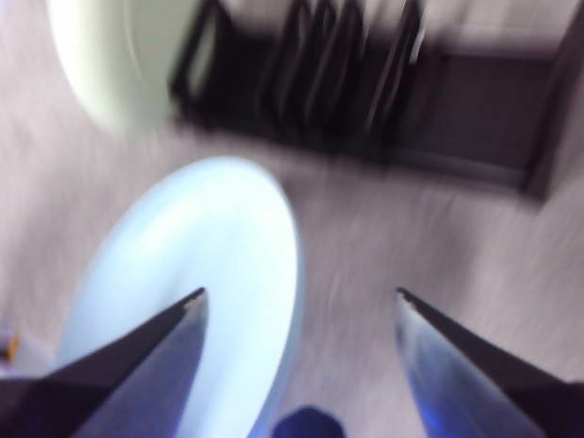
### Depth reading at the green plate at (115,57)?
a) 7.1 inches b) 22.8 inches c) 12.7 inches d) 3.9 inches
c

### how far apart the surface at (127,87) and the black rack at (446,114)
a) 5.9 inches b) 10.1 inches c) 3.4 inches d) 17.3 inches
b

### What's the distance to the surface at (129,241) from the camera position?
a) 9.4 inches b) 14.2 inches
b

